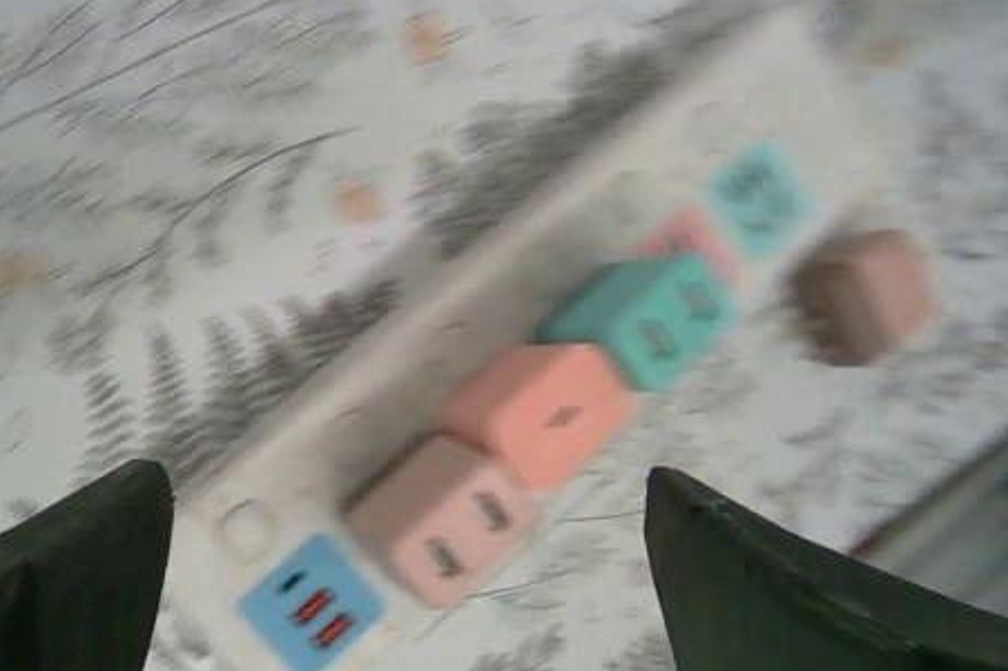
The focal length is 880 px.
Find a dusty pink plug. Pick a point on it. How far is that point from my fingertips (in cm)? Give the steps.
Where the fingertips would meet: pixel (404, 482), depth ≈ 14.9 cm
Dusty pink plug: pixel (438, 516), depth ≈ 22.6 cm
Ahead = object depth − fingertip depth = 22.6 − 14.9 = 7.7 cm
Right of the fingertips ≈ 0.9 cm
Down from the fingertips ≈ 1.8 cm
Total distance = √(ahead² + right² + down²) = √(7.7² + 0.9² + 1.8²) = 8.0 cm
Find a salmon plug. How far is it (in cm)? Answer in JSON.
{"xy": [551, 413], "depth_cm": 24.1}
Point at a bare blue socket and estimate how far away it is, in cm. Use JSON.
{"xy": [306, 605], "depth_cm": 26.3}
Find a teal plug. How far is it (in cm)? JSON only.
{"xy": [654, 315], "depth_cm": 24.6}
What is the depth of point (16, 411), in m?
0.26
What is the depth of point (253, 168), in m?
0.28
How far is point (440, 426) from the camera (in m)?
0.27
